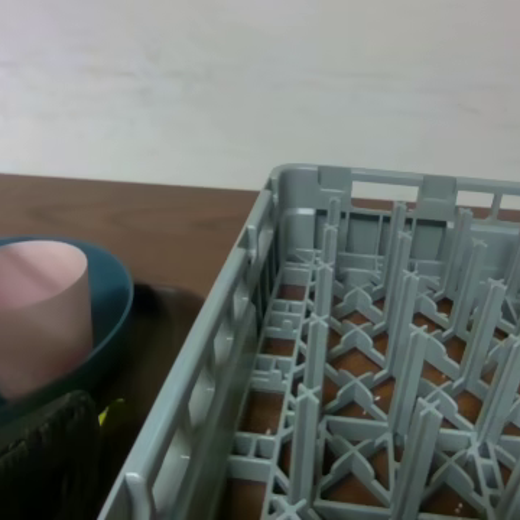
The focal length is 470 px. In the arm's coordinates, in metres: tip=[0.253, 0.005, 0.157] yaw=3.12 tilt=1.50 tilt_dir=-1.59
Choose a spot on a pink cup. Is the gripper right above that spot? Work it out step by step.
Pink cup: pixel (20, 325)
Spot straight below the gripper: below the picture
Gap right in the picture ≈ -0.153 m
Gap up in the picture ≈ 0.130 m
Picture right, in the arm's axes = (cos(yaw), sin(yaw)) = (cos(3.12), sin(3.12)) = (-1.000, 0.022)
Picture up, in the arm's axes = (-sin(yaw), cos(yaw)) = (-0.022, -1.000)
Move = gap right * picture right + gap up * picture up = -0.153 * (-1.000, 0.022) + 0.130 * (-0.022, -1.000) = (0.150, -0.133) m
Goal = tip + move = (0.253, 0.005) + (0.150, -0.133) = (0.403, -0.128) m
Distance to move = sqrt(0.150^2 + (-0.133)^2) = 0.200 m
Lined up (within 0.02 m)? 0.200 >= 0.02, so no
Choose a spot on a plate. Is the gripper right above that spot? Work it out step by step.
Plate: pixel (119, 295)
Spot straight below the gripper: below the picture
Gap right in the picture ≈ -0.139 m
Gap up in the picture ≈ 0.213 m
Picture right, in the arm's axes = (cos(yaw), sin(yaw)) = (cos(3.12), sin(3.12)) = (-1.000, 0.022)
Picture up, in the arm's axes = (-sin(yaw), cos(yaw)) = (-0.022, -1.000)
Move = gap right * picture right + gap up * picture up = -0.139 * (-1.000, 0.022) + 0.213 * (-0.022, -1.000) = (0.134, -0.216) m
Goal = tip + move = (0.253, 0.005) + (0.134, -0.216) = (0.387, -0.211) m
Distance to move = sqrt(0.134^2 + (-0.216)^2) = 0.254 m
Lined up (within 0.02 m)? 0.254 >= 0.02, so no
